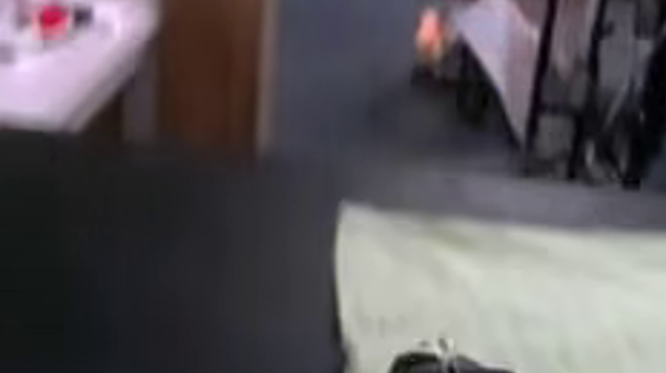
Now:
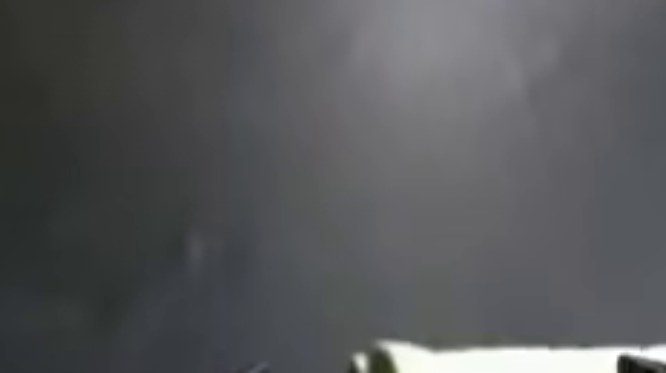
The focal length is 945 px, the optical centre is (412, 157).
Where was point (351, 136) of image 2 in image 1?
[326, 339]
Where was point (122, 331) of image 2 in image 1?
out of view
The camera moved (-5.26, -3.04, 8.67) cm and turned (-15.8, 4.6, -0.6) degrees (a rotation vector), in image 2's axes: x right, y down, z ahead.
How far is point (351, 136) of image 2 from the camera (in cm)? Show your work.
Same point in image 1: (326, 339)
Lens distortion: small
Corrected for the turn = (326, 339) rotated by (15.8, -4.6, 0.6) degrees = (250, 75)
Parallax in x = 250 - 351 = -101 px
Pixels from centre = 250 - 412 = -162 px
Depth = (focal length × move right - pixels from centre × move ahead) / parallax = (945 × (-5.26) - (-162) × 8.67) / (-101) = (-4970.7 - (-1404.54)) / (-101) = -3566.16 / (-101) = 35.3 cm
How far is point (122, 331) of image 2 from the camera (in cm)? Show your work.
Same point in image 1: out of view, so can't triangulate
Estimated depth ≈ 25.5 cm
